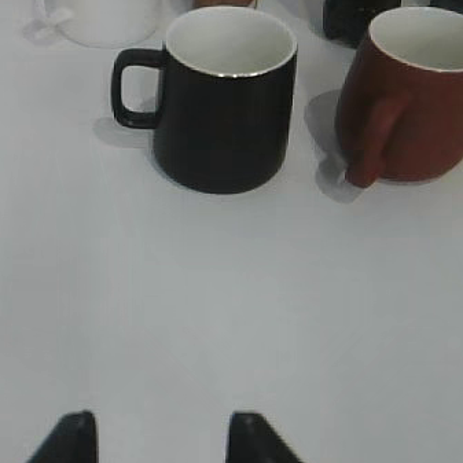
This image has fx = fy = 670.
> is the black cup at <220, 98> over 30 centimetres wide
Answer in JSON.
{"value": false}
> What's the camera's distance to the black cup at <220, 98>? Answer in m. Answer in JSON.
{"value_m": 0.386}
